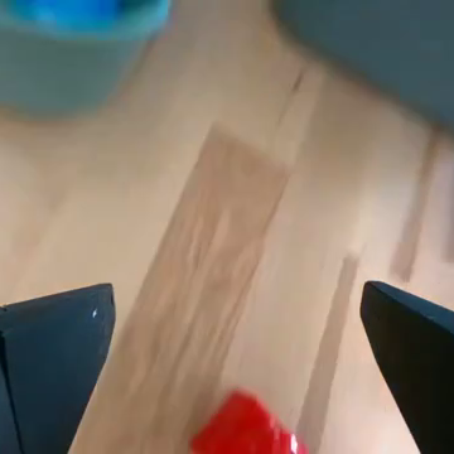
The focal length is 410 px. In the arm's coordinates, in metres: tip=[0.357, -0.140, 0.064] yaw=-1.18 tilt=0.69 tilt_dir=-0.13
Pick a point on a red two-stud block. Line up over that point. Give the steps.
Red two-stud block: at (244, 430)
Where the gripper would land: (165, 311)
Error right in the picture ~ 0.033 m
Error up in the picture ~ -0.048 m
Picture right, in the arm's axes = (cos(yaw), sin(yaw)) = (cos(-1.18), sin(-1.18)) = (0.381, -0.925)
Picture up, in the arm's axes = (-sin(yaw), cos(yaw)) = (0.925, 0.381)
Move = error right * picture right + error up * picture up = 0.033 * (0.381, -0.925) + (-0.048) * (0.925, 0.381) = (-0.032, -0.049) m
New position = tip + move = (0.357, -0.140) + (-0.032, -0.049) = (0.325, -0.189) m
Distance to move = sqrt((-0.032)**2 + (-0.049)**2) = 0.059 m
Lined up to begin with (within 0.02 m)? 0.059 >= 0.02, so no
